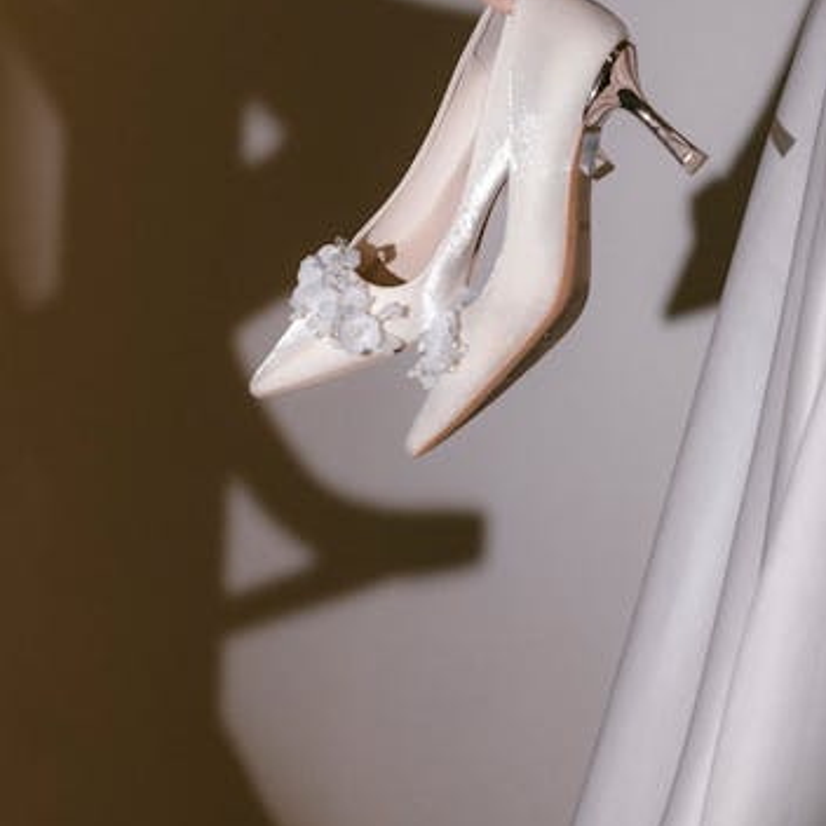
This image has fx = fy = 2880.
What's the distance to the pair of high heels at (451,202) from the camera position? Give it in m.
Looks like 1.47 meters.

